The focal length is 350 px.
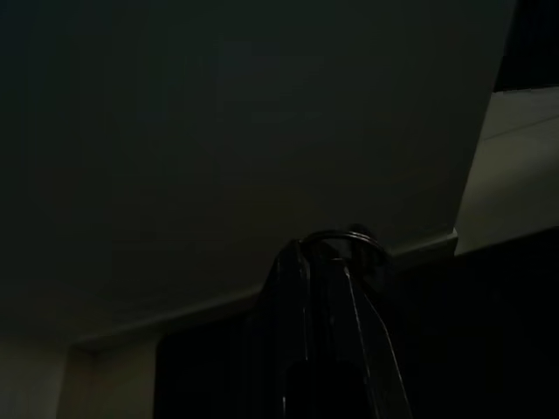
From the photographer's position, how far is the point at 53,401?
2.463 feet

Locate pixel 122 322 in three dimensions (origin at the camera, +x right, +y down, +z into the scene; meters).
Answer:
(-0.359, 0.254, 0.797)

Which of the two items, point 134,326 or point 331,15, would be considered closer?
point 331,15

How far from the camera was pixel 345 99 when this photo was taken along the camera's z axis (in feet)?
1.37

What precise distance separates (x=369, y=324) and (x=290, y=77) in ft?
1.15

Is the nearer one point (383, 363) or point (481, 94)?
point (383, 363)

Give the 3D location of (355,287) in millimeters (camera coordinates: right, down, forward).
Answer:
(18, 18, 81)

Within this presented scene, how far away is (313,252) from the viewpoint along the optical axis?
0.315ft

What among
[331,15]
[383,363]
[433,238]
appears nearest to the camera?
[383,363]

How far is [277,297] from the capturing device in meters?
0.08

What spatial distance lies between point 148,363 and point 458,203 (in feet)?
2.50

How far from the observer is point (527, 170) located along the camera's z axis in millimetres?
857

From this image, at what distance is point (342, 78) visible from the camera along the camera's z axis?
39.5cm

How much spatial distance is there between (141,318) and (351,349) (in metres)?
0.83

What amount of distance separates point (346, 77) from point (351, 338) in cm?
37.5

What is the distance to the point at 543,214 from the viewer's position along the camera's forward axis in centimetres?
80.3

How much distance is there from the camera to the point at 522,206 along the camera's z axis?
0.82 m

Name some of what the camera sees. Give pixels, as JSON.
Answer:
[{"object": "thin metal key ring", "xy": [342, 236]}]
